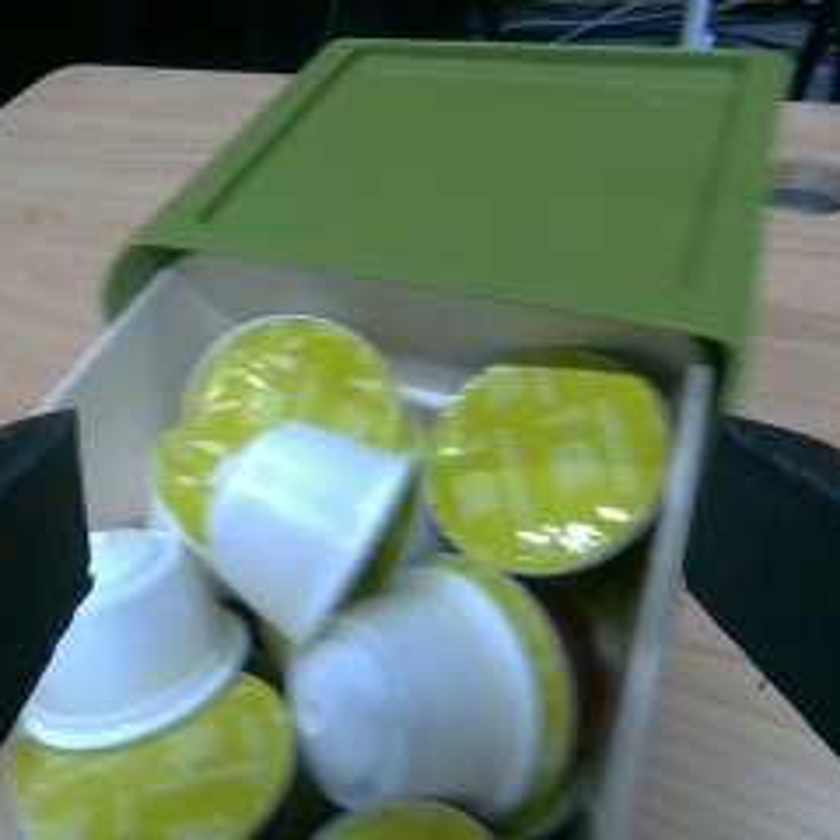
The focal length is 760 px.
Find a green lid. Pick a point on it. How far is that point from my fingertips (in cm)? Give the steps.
Where the fingertips would meet: at (370, 463), depth ≈ 11.2 cm
Green lid: at (526, 173), depth ≈ 18.9 cm
Forward = object depth − fingertip depth = 18.9 − 11.2 = 7.7 cm
Right of the fingertips ≈ 4.5 cm
Down from the fingertips ≈ -6.8 cm
Total distance = √(forward² + right² + down²) = √(7.7² + 4.5² + (-6.8)²) = 11.2 cm
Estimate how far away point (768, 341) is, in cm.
30.5
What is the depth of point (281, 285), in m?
0.19
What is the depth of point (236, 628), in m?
0.18
